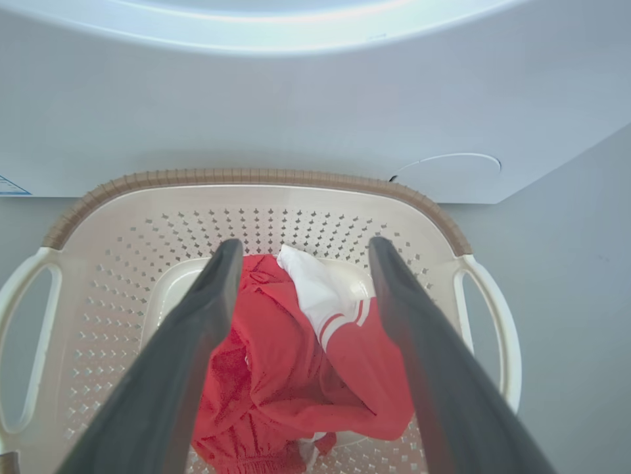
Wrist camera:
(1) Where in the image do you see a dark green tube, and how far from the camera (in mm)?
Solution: No dark green tube visible.
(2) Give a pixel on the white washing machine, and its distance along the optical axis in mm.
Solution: (288,98), 204 millimetres
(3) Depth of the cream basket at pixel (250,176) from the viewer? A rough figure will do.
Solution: About 241 millimetres.
